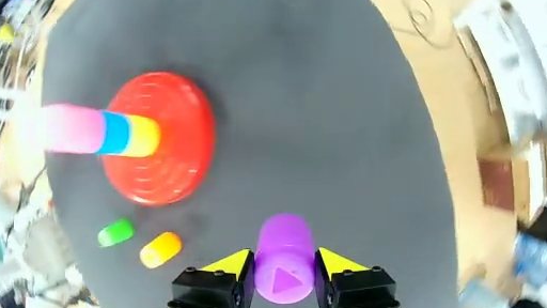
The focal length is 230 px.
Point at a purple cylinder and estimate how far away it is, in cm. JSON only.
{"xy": [284, 258], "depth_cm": 10.2}
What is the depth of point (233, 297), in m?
0.07
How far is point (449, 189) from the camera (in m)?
0.26
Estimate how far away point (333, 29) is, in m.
0.24
